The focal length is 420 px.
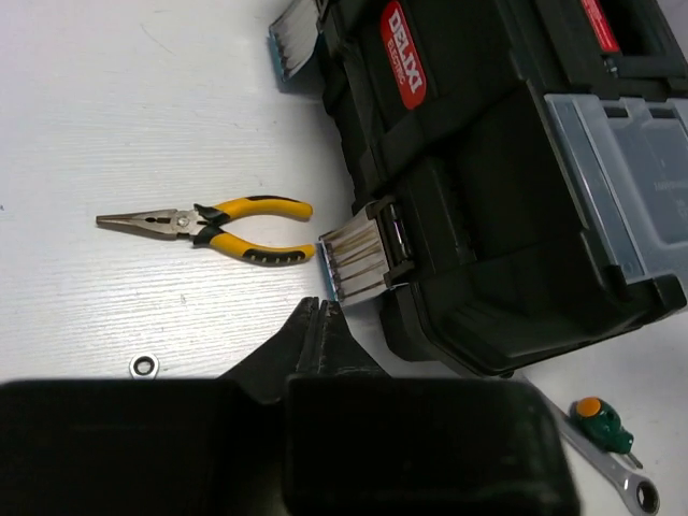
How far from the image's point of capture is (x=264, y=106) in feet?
1.296

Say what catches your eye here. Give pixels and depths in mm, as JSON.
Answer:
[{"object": "pliers", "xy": [216, 229], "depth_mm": 330}]

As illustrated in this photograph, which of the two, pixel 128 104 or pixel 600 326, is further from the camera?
pixel 128 104

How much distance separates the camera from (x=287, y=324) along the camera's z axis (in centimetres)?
11.7

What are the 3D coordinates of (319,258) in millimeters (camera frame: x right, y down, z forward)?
(-14, -3, 368)

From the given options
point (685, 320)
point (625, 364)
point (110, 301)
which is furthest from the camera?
point (685, 320)

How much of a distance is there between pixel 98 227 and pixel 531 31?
0.310 meters

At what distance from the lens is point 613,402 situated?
1.450 feet

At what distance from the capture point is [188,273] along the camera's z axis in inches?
12.76

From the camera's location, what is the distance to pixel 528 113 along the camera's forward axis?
21.3 cm

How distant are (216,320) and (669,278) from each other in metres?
0.282

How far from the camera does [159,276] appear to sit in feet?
1.037

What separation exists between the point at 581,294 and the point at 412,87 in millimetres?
163

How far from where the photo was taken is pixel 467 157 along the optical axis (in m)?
0.246

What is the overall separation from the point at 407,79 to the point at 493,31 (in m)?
0.064

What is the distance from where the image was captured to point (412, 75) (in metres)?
0.272

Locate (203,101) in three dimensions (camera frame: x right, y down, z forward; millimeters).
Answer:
(-118, -143, 374)

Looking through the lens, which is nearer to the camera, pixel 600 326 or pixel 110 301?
pixel 600 326
